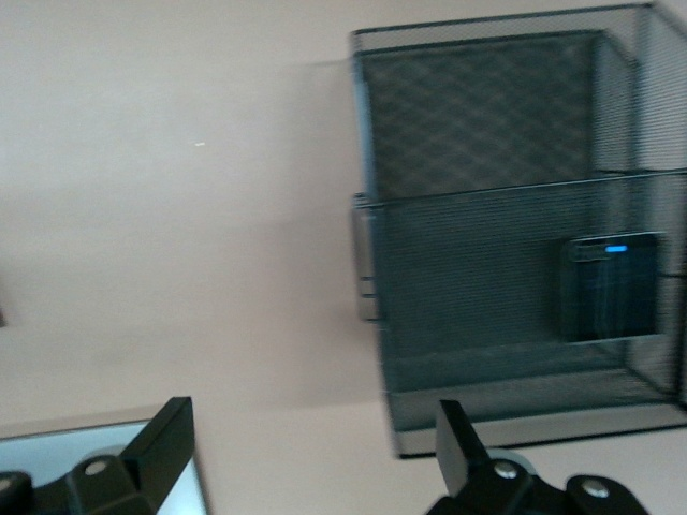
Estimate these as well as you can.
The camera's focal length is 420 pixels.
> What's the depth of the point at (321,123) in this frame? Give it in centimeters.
Approximately 41.4 centimeters.
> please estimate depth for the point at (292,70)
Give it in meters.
Approximately 0.404 meters.
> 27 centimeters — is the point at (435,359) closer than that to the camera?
No.
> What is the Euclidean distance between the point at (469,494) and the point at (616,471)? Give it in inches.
Approximately 21.8 inches.
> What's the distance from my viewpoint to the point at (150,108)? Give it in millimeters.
Approximately 408 millimeters.
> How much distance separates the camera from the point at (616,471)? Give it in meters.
Approximately 0.507 meters.
